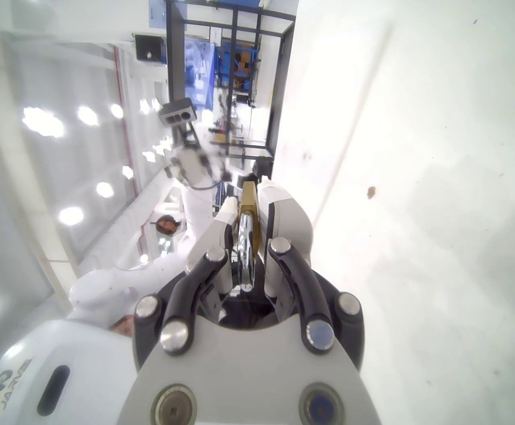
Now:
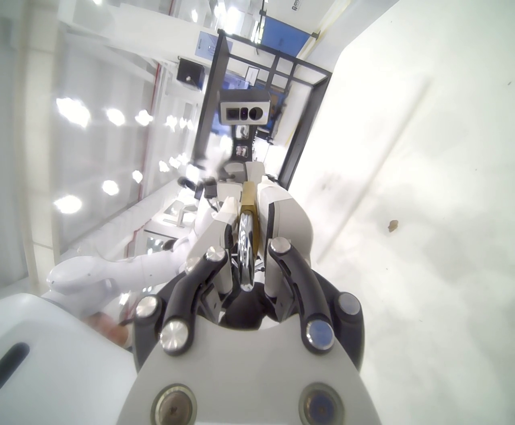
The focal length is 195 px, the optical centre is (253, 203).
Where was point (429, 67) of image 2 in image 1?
[390, 7]
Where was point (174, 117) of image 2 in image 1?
[146, 100]
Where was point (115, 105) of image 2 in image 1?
[83, 103]
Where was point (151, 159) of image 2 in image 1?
[135, 152]
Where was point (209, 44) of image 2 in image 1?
[161, 11]
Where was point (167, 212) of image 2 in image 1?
[167, 200]
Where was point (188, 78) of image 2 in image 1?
[149, 54]
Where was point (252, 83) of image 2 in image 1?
[218, 44]
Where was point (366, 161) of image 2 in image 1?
[340, 124]
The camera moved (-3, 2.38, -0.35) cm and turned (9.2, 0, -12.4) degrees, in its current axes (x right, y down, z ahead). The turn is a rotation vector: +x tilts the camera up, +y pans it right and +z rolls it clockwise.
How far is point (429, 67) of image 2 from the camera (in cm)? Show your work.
In image 1: (390, 7)
Lens distortion: too large to triangulate
Depth ~ 20.5 cm
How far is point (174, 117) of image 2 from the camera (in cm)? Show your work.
In image 1: (146, 100)
Lens distortion: small
Corrected for the turn = (146, 100) rotated by (-9.2, 0, 12.4) degrees = (174, 119)
Disparity in y = 119 - 117 = 2 px, too small to triangulate
Depth ~ 528.0 cm
